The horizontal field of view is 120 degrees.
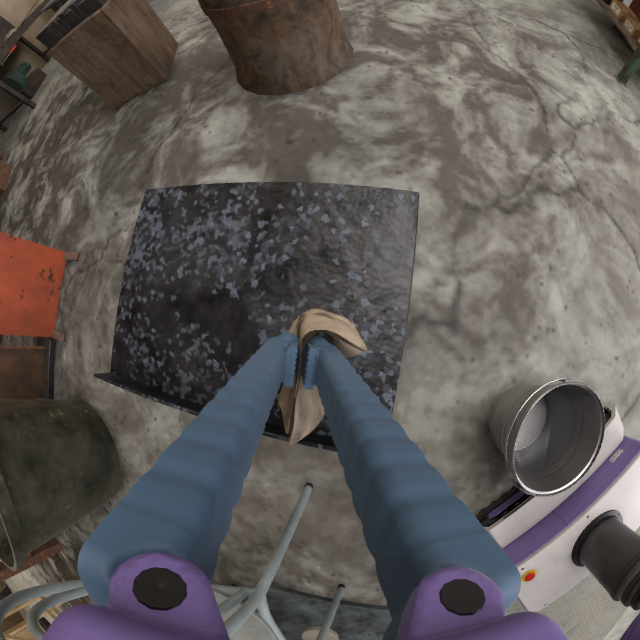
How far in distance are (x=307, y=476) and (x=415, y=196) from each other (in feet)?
2.67

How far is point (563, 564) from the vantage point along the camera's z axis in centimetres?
46.0

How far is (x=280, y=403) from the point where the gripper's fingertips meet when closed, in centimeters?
8.0

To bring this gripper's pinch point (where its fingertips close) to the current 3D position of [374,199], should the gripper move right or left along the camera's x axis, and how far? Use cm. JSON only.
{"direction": "right", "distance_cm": 10.0}

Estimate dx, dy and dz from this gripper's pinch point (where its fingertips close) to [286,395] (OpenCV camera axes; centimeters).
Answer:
(-1.9, 4.5, 3.5)

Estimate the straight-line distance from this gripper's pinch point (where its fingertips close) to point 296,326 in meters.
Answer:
0.04

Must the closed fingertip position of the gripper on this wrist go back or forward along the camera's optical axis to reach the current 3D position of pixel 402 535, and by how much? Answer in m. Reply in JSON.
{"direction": "back", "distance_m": 0.236}

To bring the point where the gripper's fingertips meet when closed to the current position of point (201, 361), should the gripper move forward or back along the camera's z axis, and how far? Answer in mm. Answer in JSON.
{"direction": "forward", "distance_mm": 158}

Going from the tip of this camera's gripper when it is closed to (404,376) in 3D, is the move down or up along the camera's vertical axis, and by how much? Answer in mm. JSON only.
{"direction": "down", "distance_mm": 119}

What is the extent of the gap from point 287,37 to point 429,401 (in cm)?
126.0

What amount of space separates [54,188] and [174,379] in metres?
1.82

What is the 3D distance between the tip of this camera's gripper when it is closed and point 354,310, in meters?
0.15

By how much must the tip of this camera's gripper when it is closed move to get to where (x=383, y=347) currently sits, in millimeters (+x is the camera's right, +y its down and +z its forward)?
(106, -2, 109)

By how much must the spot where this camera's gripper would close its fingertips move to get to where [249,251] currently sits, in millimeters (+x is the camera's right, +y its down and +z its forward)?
(-90, -145, 156)

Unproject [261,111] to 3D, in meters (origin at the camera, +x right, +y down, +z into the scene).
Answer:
(-0.229, -0.815, 0.988)

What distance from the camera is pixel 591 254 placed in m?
0.73

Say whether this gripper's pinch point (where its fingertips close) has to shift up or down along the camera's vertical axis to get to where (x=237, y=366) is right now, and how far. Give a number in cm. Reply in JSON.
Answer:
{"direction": "down", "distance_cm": 3.1}

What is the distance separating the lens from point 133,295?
495mm

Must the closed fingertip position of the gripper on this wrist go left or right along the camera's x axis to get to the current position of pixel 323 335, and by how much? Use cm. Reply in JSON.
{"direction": "right", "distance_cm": 2.4}

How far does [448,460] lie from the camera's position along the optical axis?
781 millimetres
